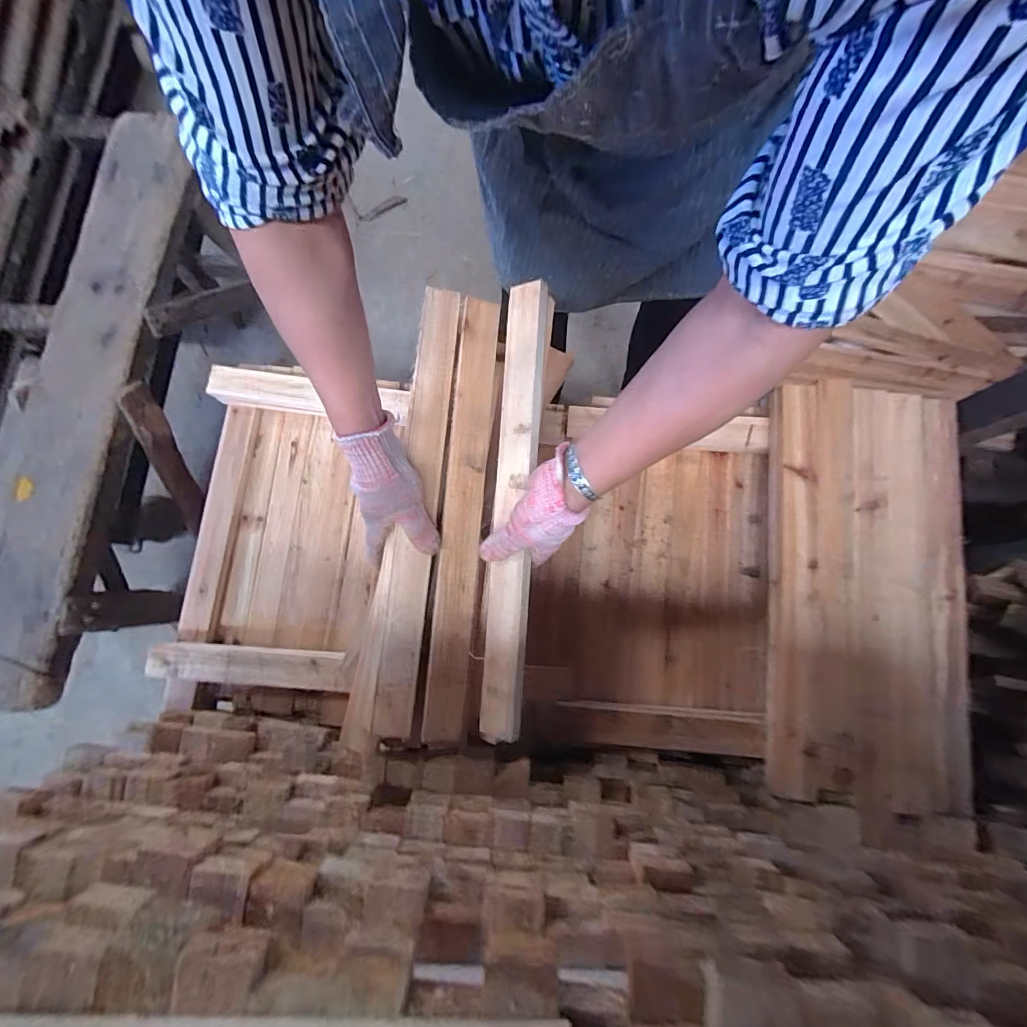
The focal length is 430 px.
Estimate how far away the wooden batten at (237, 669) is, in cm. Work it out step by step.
Edges: (146, 660), (352, 673)
Physical span ≈ 26.6 cm
Apparent span = √((352 − 146)² + (673 − 660)²) = 206 px
Depth = focal length × physical span ÷ apparent span = 430 × 26.6 ÷ 206 = 55.5 cm
